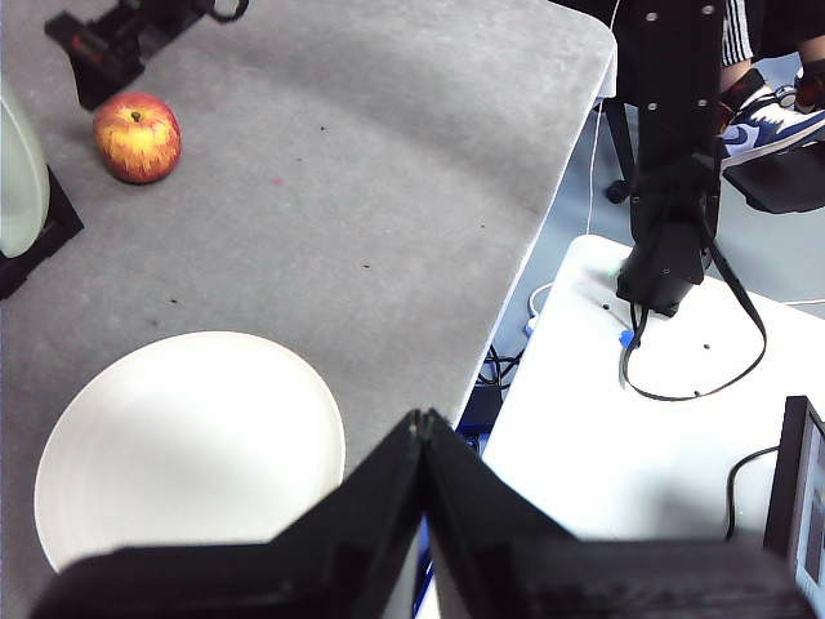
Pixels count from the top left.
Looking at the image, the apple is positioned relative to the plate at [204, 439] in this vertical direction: up.
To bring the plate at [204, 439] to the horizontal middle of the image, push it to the right.
